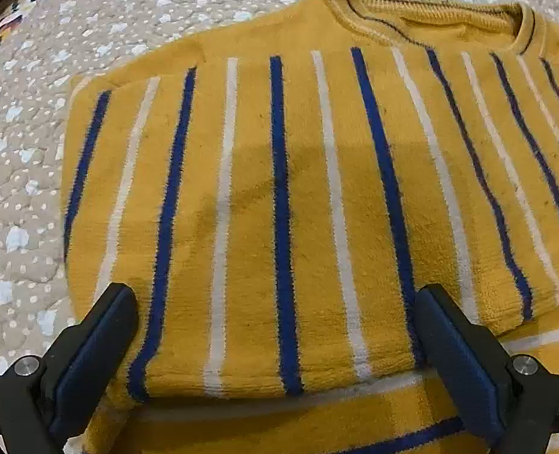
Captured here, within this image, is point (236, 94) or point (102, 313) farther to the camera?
point (236, 94)

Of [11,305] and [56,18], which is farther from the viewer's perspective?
[56,18]

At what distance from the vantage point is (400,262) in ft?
0.381

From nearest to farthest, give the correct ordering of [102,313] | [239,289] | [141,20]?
1. [102,313]
2. [239,289]
3. [141,20]

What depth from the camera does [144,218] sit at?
0.130 m

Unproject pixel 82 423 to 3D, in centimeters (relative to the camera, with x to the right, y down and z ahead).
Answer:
(-4.6, 4.9, 7.1)

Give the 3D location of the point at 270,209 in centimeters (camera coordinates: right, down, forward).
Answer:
(-0.3, -0.6, 12.9)

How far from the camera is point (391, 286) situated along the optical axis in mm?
113

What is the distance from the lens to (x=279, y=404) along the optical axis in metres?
0.105

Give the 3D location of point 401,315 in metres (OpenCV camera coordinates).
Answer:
(0.037, 0.028, 0.108)

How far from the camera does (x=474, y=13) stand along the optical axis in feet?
0.653

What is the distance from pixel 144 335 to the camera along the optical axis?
10.9 centimetres

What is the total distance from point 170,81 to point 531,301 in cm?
18.1

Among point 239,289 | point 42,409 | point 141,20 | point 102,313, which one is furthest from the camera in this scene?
point 141,20

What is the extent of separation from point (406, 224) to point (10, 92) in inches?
10.34

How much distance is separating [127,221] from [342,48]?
137mm

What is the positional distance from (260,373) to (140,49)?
0.681 feet

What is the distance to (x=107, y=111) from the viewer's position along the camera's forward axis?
0.151 m

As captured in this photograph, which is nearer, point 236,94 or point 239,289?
point 239,289

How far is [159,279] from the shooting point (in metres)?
0.119

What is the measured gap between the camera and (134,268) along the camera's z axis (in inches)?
4.77

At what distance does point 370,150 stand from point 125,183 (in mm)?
97

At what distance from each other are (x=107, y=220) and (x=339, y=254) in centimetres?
8.6
